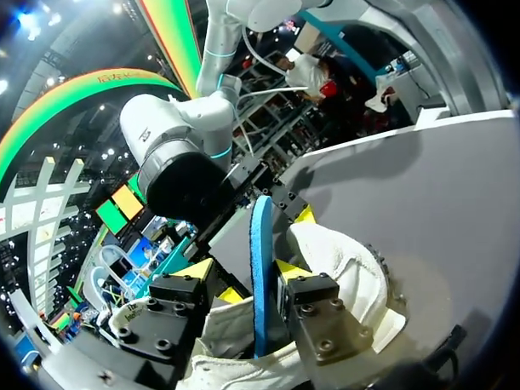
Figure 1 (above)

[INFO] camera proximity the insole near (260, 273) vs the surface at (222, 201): insole near (260, 273)
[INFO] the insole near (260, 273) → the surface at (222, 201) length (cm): 9.4
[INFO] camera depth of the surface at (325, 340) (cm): 4.4
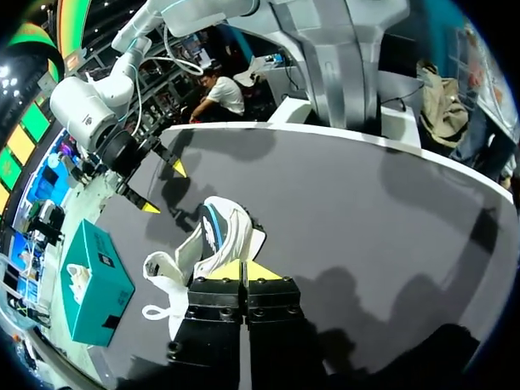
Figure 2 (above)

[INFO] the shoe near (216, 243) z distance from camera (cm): 25.3
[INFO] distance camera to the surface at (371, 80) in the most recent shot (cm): 49.5
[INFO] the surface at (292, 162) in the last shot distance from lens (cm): 42.5
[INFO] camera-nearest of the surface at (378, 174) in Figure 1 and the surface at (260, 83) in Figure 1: surface at (378, 174) in Figure 1
